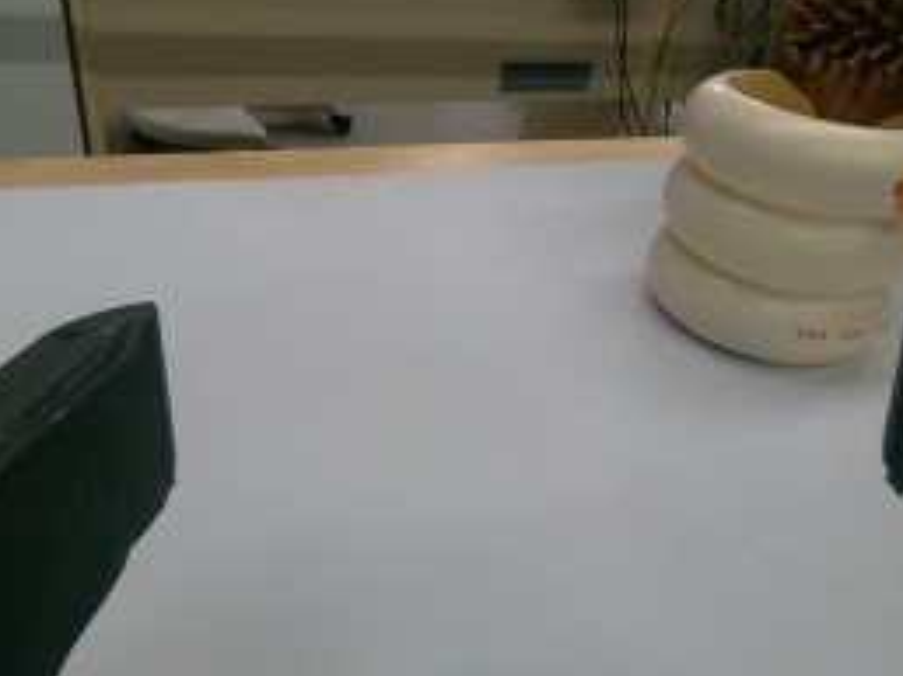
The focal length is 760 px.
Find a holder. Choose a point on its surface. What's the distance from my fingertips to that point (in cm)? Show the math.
Where the fingertips would meet: pixel (514, 334), depth: about 11.4 cm
Holder: pixel (796, 222), depth: about 28.0 cm
Forward = object depth - fingertip depth = 28.0 - 11.4 = 16.6 cm
Right of the fingertips: about 11.9 cm
Down from the fingertips: about -3.0 cm
Distance = sqrt(forward^2 + right^2 + down^2) = sqrt(16.6^2 + 11.9^2 + (-3.0)^2) = 20.6 cm
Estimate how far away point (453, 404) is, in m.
0.268
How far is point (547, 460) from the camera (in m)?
0.248
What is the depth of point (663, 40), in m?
1.650
